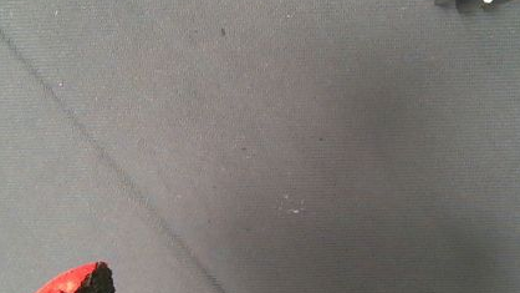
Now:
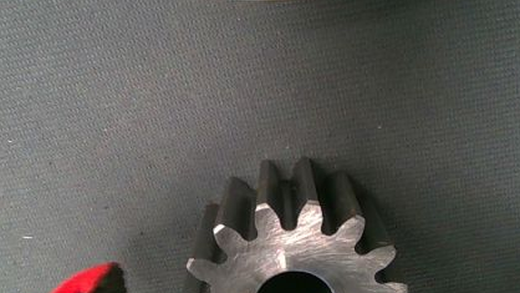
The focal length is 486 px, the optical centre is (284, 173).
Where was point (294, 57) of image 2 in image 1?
out of view
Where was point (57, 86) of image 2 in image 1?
out of view
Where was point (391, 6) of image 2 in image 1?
out of view
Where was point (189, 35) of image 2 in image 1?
out of view
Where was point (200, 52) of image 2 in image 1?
out of view
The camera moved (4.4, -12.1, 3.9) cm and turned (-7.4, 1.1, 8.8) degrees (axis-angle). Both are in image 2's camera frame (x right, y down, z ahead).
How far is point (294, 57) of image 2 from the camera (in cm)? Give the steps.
Same point in image 1: out of view, so can't triangulate
Depth by eye ≈ 9.8 cm
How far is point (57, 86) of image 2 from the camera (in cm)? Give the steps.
Same point in image 1: out of view, so can't triangulate
Depth by eye ≈ 9.8 cm
